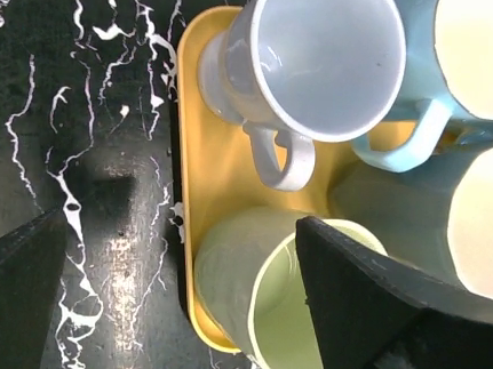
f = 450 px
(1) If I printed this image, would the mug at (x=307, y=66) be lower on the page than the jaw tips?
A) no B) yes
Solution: A) no
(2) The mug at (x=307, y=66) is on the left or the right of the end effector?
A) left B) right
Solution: B) right
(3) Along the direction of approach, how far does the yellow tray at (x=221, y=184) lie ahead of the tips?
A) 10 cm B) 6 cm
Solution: A) 10 cm
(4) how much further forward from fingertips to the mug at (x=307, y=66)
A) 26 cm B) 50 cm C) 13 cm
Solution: C) 13 cm
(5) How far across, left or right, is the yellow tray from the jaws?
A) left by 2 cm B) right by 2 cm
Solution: B) right by 2 cm
